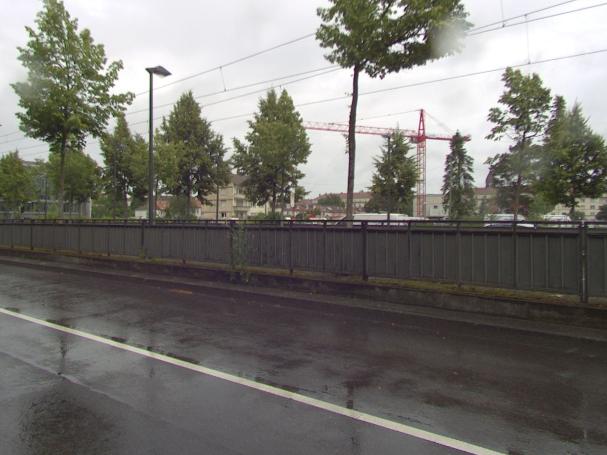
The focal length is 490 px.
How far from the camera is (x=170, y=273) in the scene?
10.3 m

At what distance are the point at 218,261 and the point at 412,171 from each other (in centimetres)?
2424

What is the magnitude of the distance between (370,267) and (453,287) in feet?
4.03

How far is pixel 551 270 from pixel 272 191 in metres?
32.4

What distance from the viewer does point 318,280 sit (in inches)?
321

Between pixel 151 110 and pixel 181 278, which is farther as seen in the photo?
pixel 151 110

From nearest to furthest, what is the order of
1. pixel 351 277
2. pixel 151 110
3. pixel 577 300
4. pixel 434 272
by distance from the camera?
pixel 577 300 → pixel 434 272 → pixel 351 277 → pixel 151 110

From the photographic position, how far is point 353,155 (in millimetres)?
8542

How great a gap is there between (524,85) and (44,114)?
15826 mm

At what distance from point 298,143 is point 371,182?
499 inches

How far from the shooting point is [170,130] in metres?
41.2

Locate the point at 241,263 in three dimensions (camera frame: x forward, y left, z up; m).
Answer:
(9.33, 1.21, -0.67)

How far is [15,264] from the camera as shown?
1330cm

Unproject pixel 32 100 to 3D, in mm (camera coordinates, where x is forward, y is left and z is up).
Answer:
(12591, 7494, 3398)

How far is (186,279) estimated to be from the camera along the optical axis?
981 centimetres

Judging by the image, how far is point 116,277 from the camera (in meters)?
10.4

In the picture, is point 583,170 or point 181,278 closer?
point 181,278

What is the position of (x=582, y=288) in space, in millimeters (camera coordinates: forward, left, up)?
(6265, -3235, -681)

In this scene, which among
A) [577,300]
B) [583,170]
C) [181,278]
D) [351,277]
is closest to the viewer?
[577,300]

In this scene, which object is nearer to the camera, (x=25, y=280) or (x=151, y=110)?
(x=151, y=110)

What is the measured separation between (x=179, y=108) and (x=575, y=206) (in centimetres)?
3118

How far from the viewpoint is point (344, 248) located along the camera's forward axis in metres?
8.06

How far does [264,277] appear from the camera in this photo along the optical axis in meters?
8.79
